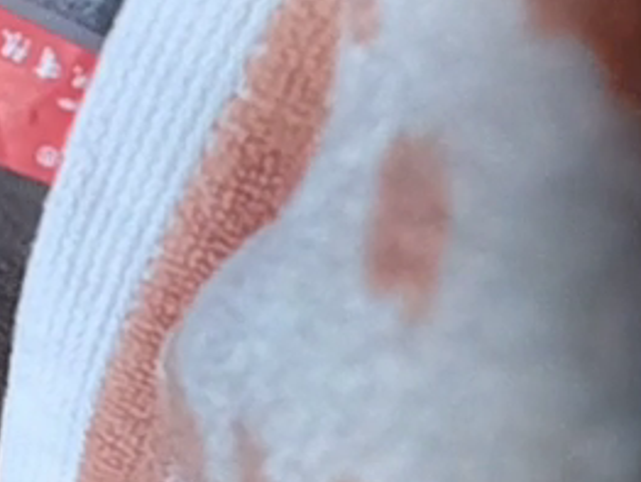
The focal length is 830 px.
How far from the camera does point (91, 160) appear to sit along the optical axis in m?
0.083

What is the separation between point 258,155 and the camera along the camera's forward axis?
0.256 ft

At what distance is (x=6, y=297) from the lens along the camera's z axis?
0.113 metres

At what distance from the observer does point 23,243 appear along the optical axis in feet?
0.356
